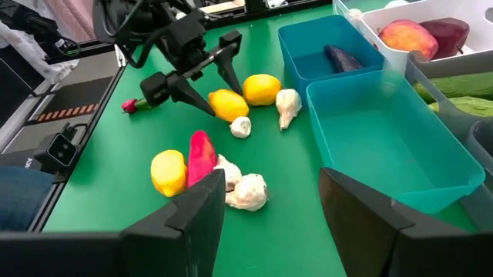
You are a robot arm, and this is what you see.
[INFO] the cucumber at <471, 85> offset left or right: 28.8 centimeters to the right
[INFO] the lemon at <263, 87> distance (gripper tips): 31.4 centimeters
[INFO] lateral move to align with the teal basket at <387, 143>: 18.0 centimeters to the right
[INFO] end effector to the teal basket at <387, 143> axial: 21.6 centimeters
